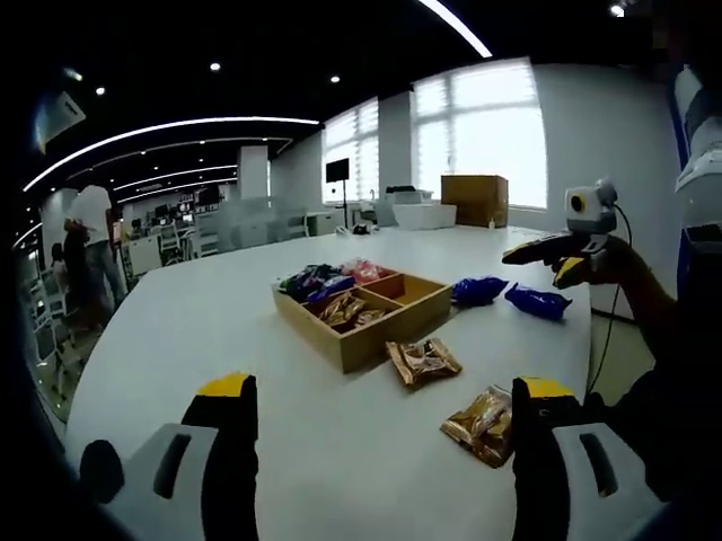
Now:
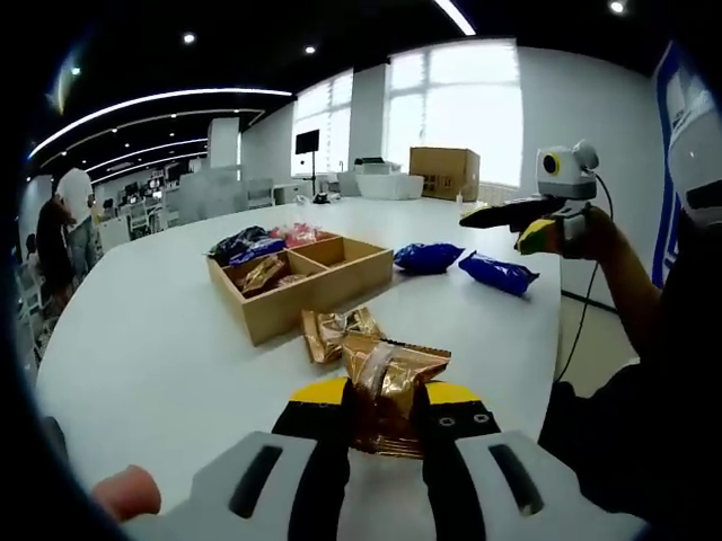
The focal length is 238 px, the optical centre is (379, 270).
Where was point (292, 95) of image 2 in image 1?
[320, 123]
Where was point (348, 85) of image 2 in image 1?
[373, 113]
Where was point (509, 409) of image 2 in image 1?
hidden
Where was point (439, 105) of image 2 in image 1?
[464, 131]
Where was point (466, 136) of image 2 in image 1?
[492, 160]
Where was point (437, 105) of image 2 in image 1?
[462, 131]
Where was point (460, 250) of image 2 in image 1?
[505, 283]
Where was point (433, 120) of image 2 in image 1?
[459, 146]
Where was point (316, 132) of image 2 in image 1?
[345, 161]
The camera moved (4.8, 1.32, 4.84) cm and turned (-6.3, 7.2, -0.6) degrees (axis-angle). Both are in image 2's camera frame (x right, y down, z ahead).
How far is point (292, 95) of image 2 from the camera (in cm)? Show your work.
In image 1: (320, 123)
Lens distortion: too large to triangulate
Depth by eye ≈ 351.8 cm
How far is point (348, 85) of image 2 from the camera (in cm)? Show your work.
In image 1: (373, 113)
Lens distortion: too large to triangulate
Depth by eye ≈ 287.9 cm
